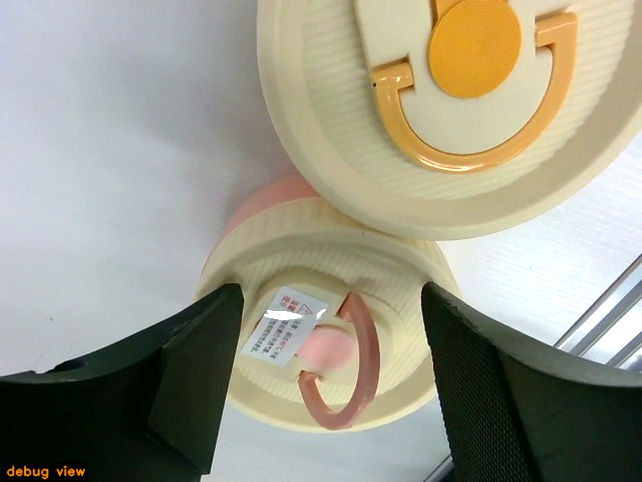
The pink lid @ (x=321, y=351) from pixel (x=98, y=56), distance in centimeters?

distance from the pink lid @ (x=321, y=351) to pixel (x=98, y=56) is roughly 15.1 centimeters

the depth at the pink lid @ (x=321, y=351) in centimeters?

The image puts the pink lid @ (x=321, y=351) at a depth of 15.9 centimeters.

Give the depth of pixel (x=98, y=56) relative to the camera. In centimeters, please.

The distance from the camera to pixel (x=98, y=56) comes out to 15.9 centimeters.

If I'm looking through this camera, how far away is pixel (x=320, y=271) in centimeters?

Relative to the camera, pixel (x=320, y=271) sits at a depth of 14.2 centimeters.

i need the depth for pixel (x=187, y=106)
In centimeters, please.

Pixel (x=187, y=106) sits 17.0 centimeters from the camera.

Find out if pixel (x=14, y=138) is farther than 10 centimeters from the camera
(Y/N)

Y

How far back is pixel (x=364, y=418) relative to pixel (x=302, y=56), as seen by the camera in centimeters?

Relative to pixel (x=302, y=56), pixel (x=364, y=418) is further back by 8.3 centimeters.

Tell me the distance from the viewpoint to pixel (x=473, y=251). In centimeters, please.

The depth of pixel (x=473, y=251) is 21.1 centimeters.

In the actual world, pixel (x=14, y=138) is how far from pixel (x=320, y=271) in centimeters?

The segment joining pixel (x=14, y=138) and pixel (x=320, y=271) has a length of 15.4 centimeters.

